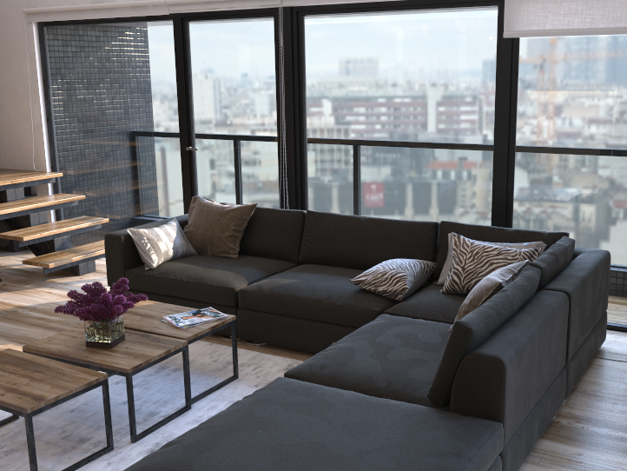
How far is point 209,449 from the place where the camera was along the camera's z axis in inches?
101

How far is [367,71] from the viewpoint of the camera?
17.5ft

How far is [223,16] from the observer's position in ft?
19.2

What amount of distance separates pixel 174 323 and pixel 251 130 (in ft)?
7.82

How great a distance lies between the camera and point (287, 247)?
520 cm

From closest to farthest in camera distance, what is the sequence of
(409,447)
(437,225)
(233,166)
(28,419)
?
(409,447) < (28,419) < (437,225) < (233,166)

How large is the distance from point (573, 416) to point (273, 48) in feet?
11.3

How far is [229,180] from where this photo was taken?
242 inches

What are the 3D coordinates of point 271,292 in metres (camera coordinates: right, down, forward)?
(-0.24, 0.33, 4.50)

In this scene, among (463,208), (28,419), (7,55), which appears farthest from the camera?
(7,55)

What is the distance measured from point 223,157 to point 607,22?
303cm

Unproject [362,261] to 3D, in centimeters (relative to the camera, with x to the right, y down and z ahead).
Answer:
(31, 16, 488)

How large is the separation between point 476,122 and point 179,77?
248 cm

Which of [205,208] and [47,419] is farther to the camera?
[205,208]

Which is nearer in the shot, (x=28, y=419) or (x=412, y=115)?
(x=28, y=419)

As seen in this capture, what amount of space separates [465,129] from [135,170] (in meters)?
2.97

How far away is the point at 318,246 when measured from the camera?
5.05 metres

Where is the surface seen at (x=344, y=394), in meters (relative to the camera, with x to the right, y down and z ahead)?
(0.12, 0.62, 3.02)

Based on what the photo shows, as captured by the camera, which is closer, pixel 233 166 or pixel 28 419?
pixel 28 419

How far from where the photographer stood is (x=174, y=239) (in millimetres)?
5195

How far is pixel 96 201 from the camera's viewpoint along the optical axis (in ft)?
22.7

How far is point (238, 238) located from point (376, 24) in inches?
68.0

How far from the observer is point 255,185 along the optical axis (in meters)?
6.01
